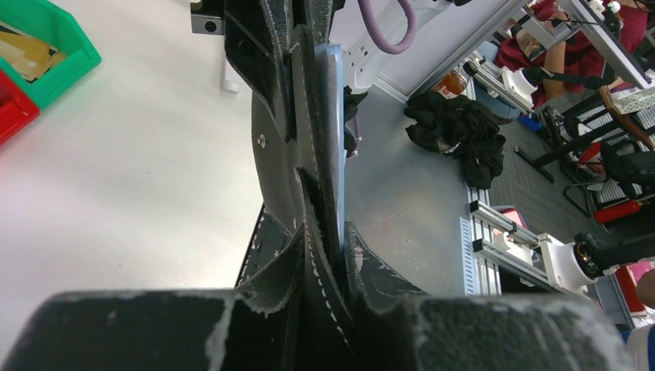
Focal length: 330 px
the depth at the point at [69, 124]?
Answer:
44.1 cm
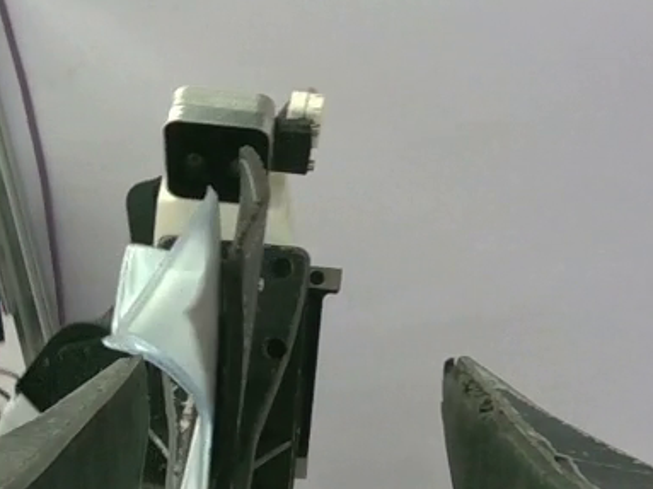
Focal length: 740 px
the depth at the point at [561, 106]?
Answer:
66.9 cm
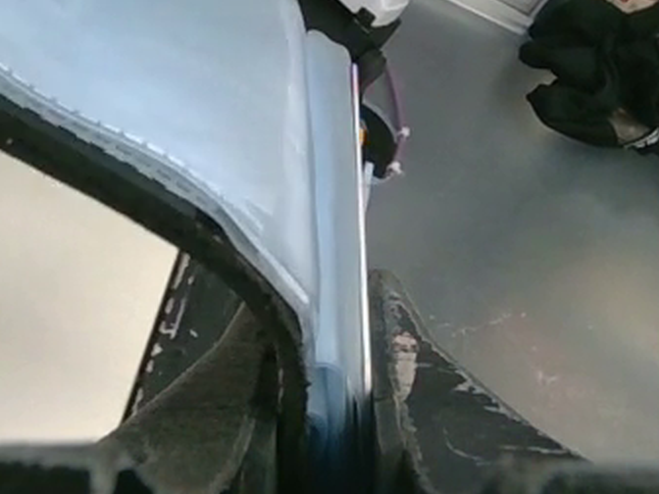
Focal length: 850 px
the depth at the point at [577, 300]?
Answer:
74.3 cm
